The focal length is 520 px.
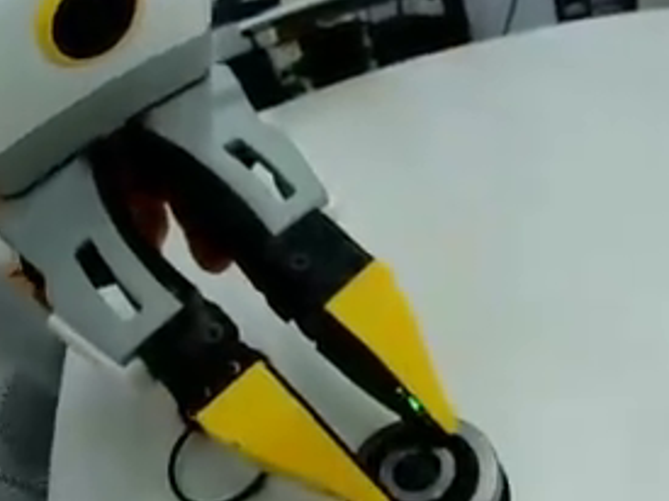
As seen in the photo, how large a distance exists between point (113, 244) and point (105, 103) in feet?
0.120

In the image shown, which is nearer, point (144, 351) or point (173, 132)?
point (144, 351)

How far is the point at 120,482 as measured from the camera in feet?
0.569

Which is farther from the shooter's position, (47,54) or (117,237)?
(117,237)

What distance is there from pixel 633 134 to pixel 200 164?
0.278 m

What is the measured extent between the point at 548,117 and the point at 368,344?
28.8 cm

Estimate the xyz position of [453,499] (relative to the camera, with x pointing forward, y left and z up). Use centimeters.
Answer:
(11.2, -2.7, -6.1)

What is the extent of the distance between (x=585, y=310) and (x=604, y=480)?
75 mm

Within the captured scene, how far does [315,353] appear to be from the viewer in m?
0.203

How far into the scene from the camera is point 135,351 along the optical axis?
0.384 ft

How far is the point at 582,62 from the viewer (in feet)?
1.479

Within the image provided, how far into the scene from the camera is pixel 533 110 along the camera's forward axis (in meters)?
0.361

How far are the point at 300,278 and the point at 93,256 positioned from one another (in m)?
0.057

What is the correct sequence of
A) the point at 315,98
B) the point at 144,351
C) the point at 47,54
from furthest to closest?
1. the point at 315,98
2. the point at 144,351
3. the point at 47,54

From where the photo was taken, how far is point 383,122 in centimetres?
41.8

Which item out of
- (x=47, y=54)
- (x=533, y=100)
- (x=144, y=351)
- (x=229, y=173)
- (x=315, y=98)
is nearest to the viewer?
(x=47, y=54)

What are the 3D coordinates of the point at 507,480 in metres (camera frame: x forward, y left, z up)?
(0.124, -0.045, -0.063)

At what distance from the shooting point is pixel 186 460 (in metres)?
0.174

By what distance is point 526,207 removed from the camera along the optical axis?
248 millimetres

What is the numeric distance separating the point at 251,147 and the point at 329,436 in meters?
0.084

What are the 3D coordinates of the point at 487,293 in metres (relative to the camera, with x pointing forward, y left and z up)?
(0.202, -0.062, -0.017)

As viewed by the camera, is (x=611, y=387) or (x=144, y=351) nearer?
(x=144, y=351)

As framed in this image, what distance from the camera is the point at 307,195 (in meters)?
0.143
